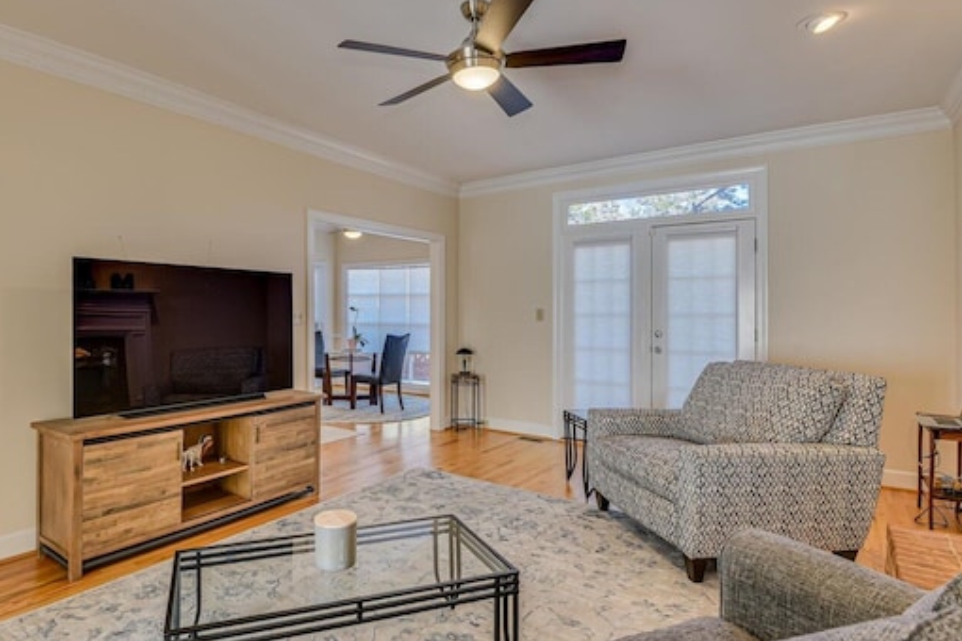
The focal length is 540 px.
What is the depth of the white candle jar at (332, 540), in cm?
186.9
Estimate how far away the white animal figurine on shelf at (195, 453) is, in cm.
321.7
